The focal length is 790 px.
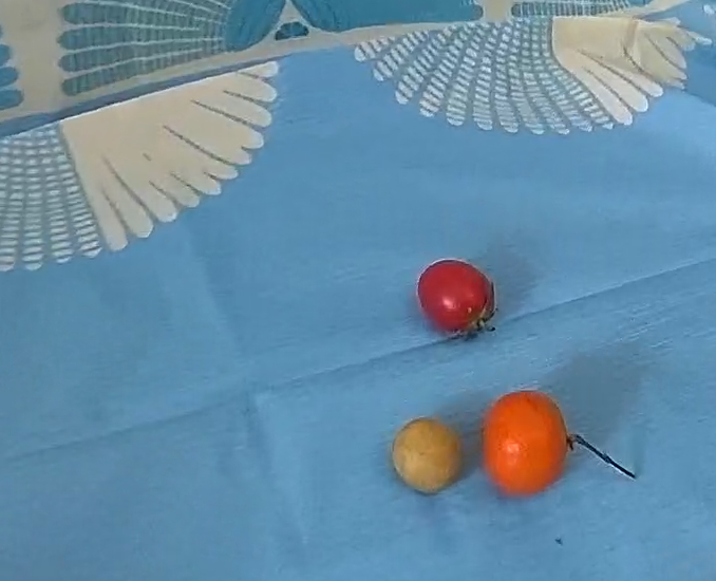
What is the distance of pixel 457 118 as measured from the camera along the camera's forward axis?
0.435m

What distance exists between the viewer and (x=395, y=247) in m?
0.369

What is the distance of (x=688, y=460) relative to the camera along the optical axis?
11.51 inches

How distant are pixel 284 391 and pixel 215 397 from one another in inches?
1.10

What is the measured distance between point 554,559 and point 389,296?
0.137 m

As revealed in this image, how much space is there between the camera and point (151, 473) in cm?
28.7

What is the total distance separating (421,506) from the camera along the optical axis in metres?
0.279

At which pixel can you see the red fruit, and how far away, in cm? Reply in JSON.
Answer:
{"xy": [456, 296], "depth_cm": 32.2}

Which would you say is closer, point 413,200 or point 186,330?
point 186,330

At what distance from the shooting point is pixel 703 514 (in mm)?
275

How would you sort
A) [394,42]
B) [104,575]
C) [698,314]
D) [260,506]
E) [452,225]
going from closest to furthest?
1. [104,575]
2. [260,506]
3. [698,314]
4. [452,225]
5. [394,42]

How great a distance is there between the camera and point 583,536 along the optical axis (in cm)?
27.0

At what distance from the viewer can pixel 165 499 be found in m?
0.279

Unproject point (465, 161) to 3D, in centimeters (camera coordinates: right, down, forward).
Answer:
(5.8, -6.9, 41.3)

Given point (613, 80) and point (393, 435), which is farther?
point (613, 80)

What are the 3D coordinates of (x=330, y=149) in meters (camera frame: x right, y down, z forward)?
(-0.013, -0.075, 0.414)

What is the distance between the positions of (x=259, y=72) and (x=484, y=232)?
0.523 ft

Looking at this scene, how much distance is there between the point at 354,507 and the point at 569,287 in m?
0.148
